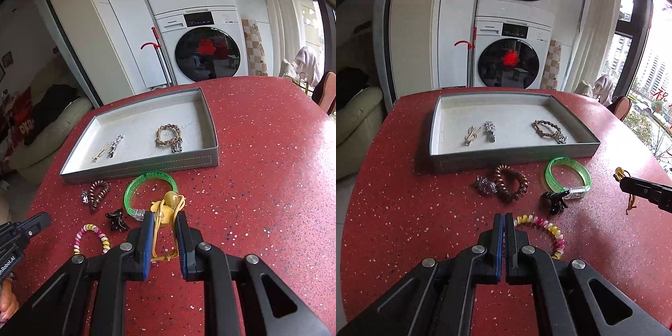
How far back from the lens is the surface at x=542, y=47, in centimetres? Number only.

98.9

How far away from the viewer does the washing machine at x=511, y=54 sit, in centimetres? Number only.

101.0

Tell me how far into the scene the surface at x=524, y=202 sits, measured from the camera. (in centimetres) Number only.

20.0

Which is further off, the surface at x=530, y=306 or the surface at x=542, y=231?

surface at x=542, y=231

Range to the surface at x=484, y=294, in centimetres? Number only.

12.0

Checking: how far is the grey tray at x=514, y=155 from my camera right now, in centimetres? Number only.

22.5

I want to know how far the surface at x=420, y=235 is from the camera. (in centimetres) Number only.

15.4

